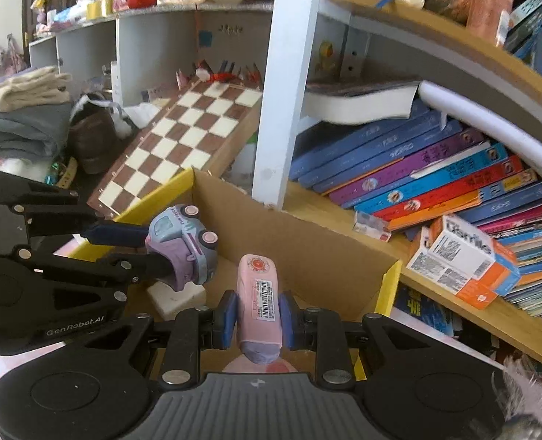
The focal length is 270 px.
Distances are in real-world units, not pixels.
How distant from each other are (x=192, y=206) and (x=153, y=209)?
7.9 cm

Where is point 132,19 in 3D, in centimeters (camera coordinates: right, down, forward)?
(-28.2, -43.2, 40.5)

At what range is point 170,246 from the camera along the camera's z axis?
0.175 m

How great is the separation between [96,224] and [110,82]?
742mm

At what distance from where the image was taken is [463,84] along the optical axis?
0.348m

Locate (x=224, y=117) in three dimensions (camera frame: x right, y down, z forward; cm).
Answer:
(-6.3, -14.3, 35.8)

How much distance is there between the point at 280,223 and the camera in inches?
10.77

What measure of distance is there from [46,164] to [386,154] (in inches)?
19.76

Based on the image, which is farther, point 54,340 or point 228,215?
point 228,215

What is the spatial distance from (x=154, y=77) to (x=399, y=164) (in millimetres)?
564

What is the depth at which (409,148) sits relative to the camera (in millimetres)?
313

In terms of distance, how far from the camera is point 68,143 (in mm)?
336

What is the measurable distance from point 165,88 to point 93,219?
0.540 metres

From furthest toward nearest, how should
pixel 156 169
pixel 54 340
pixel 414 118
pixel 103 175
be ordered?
pixel 103 175
pixel 156 169
pixel 414 118
pixel 54 340

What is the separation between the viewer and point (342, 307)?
291 mm

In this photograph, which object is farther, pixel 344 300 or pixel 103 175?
pixel 103 175

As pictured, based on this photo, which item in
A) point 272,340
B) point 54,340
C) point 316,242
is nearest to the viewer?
point 54,340

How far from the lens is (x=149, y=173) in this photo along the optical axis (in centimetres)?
33.7

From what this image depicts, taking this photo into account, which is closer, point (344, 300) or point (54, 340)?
point (54, 340)

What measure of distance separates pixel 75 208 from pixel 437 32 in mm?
334

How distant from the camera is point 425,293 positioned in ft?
1.051

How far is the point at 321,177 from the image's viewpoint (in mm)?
402

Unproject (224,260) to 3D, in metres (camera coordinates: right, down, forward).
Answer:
(-0.060, 0.052, 0.349)
